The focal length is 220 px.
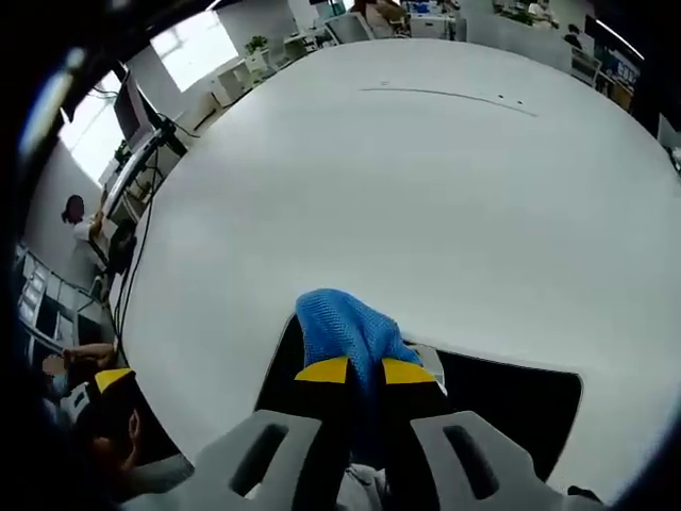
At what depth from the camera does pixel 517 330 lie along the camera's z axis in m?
0.12

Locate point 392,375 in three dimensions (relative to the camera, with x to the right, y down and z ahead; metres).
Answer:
(0.017, 0.051, 0.087)

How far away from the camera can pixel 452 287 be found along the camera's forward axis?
14.1 centimetres

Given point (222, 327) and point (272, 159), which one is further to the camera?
point (272, 159)

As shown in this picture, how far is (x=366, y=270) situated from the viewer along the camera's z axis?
16.1cm

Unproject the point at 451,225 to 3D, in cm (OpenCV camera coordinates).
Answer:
(7.7, -2.7, 16.1)

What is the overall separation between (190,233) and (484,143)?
0.38 meters

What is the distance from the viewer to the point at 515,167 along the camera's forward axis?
17.1 centimetres

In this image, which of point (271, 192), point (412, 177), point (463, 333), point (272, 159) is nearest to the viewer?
point (463, 333)

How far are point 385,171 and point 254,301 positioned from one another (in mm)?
166

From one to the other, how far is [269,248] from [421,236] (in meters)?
0.13

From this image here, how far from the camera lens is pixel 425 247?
0.16 metres

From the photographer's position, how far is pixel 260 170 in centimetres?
25.2

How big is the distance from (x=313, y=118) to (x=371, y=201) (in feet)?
0.66

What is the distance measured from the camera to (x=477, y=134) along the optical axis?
7.90 inches

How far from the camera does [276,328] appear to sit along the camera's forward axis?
15.8 cm

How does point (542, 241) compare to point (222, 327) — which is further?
point (222, 327)

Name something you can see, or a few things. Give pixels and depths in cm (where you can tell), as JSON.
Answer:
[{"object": "mirror", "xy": [511, 399]}, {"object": "blue cleaning cloth", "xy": [346, 325], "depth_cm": 10.5}]
